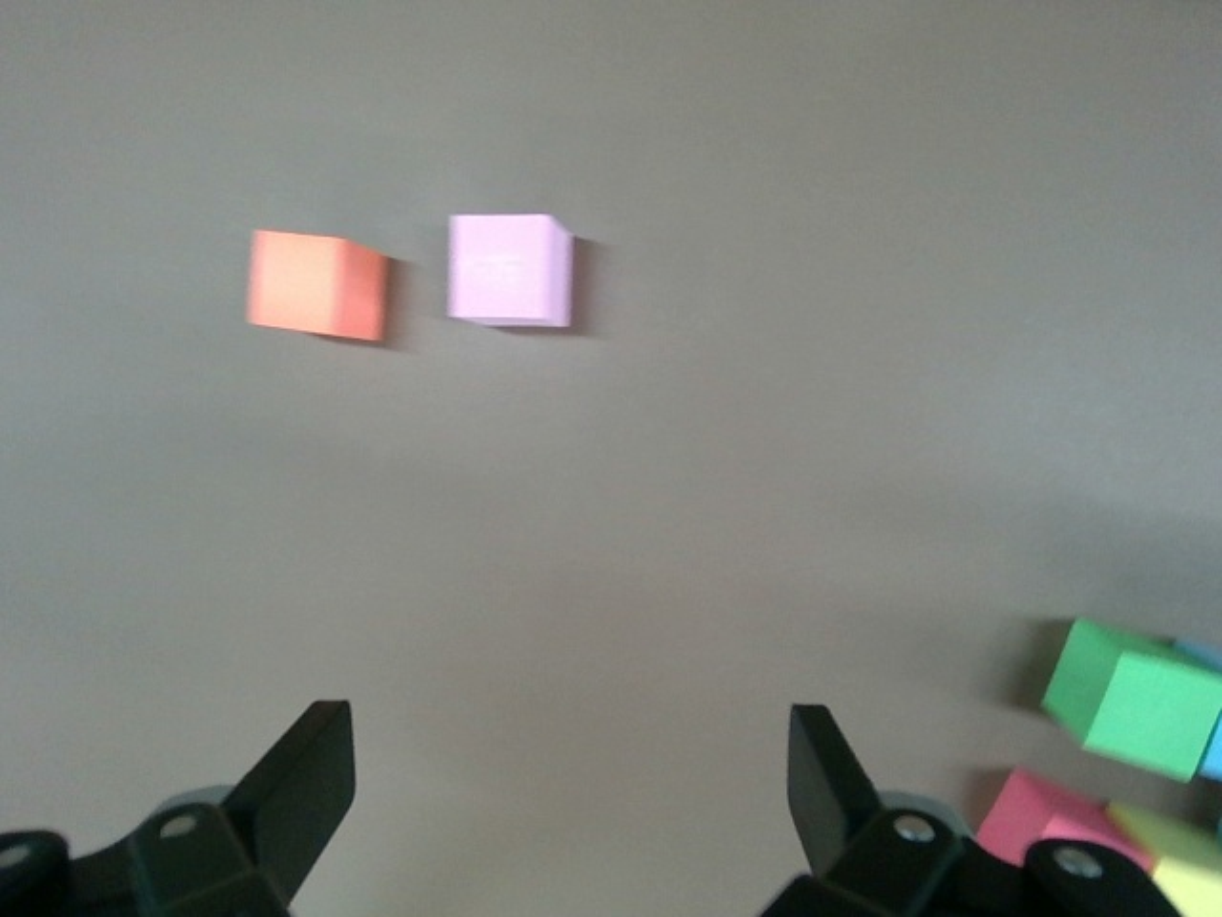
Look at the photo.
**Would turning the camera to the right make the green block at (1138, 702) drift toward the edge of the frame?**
no

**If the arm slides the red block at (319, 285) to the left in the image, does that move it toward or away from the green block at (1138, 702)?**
away from

